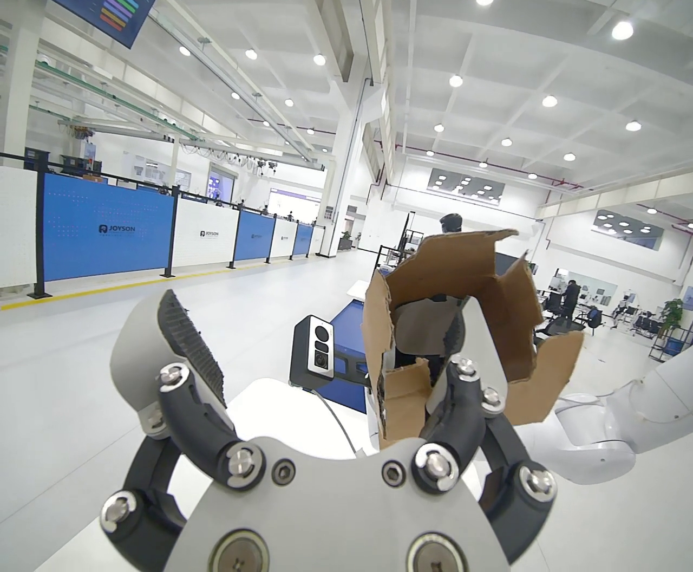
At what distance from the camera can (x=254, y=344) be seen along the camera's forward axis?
90.32 inches

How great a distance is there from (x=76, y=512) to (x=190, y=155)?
7.19 meters

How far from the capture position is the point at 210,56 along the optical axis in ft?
13.32

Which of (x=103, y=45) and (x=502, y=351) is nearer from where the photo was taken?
(x=502, y=351)

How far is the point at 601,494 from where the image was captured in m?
1.53

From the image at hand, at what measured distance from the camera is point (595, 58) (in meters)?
2.90

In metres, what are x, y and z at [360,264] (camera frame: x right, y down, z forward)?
(0.622, -0.785, 7.054)

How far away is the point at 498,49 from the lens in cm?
337.6

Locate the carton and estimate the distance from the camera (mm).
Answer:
(514, 318), 135 mm

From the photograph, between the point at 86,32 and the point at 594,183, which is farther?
the point at 594,183

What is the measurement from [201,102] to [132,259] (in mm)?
4968

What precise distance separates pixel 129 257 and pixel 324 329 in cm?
368.7

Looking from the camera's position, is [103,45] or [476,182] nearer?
[103,45]

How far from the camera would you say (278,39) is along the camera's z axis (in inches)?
156.14

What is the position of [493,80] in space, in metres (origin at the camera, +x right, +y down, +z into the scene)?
(2.569, -3.504, 4.008)

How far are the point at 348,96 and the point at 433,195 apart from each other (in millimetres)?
3700

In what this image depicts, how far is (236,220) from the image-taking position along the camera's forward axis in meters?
4.58

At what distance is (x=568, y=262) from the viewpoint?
21.289 ft
